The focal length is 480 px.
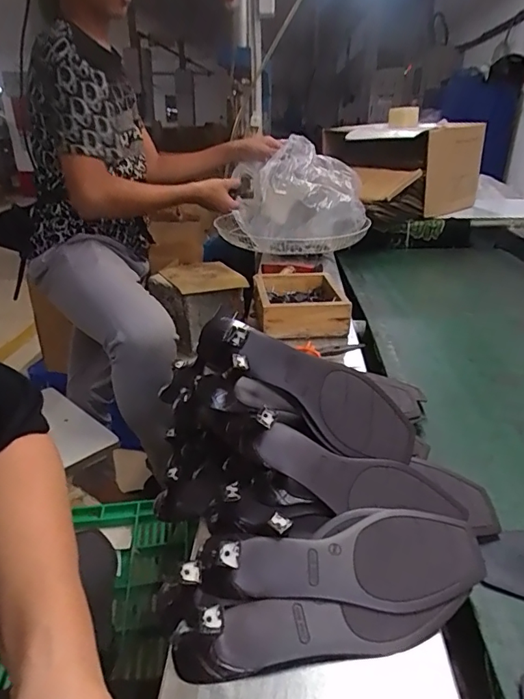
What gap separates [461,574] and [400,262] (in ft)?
3.969

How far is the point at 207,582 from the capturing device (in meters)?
0.370

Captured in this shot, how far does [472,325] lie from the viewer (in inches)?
36.09

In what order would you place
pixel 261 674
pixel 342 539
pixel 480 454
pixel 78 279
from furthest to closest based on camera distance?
pixel 78 279
pixel 480 454
pixel 342 539
pixel 261 674

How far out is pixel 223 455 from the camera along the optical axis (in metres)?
0.496

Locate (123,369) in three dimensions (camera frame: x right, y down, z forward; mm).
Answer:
(-245, 35, 859)

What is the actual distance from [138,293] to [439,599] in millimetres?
725

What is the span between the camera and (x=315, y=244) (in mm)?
1246

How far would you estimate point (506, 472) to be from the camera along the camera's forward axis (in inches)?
21.15

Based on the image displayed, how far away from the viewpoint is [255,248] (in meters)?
1.306

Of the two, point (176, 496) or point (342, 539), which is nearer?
point (342, 539)

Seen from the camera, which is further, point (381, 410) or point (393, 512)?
point (381, 410)

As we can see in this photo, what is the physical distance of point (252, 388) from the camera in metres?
0.459

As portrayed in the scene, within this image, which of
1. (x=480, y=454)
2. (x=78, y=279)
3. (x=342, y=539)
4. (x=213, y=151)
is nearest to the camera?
(x=342, y=539)

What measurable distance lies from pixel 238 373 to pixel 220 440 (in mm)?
86

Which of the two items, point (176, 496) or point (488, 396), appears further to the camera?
point (488, 396)

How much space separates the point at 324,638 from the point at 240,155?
1237 mm

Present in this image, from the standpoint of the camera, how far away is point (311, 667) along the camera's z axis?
13.10 inches

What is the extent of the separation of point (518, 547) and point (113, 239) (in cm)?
95.2

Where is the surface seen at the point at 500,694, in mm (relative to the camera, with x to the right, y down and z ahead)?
(166, 239, 335)

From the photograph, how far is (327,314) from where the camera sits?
0.810m

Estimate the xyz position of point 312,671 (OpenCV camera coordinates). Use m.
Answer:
(0.034, 0.220, 0.331)

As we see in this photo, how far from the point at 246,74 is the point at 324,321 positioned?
50.51 inches
